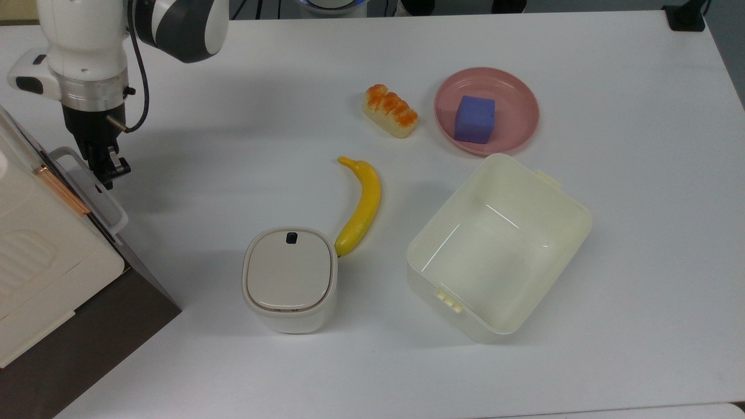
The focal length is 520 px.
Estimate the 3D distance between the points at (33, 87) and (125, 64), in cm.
10.9
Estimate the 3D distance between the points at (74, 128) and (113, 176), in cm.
7.7
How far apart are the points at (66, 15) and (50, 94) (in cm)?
12.3
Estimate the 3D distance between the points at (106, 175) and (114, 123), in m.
0.087
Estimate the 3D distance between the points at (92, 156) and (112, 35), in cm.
20.2
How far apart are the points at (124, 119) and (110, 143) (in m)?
0.037
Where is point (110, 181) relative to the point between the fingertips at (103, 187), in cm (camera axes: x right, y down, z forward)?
1.9, -0.7, -1.7
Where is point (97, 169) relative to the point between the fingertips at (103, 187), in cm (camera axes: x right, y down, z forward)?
1.9, -2.3, -5.5
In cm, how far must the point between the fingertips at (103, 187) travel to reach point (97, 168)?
6.3
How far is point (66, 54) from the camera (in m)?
0.581
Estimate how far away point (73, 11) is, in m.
0.543
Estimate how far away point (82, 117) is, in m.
0.650
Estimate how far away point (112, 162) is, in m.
0.708
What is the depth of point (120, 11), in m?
0.582
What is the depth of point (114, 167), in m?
0.709
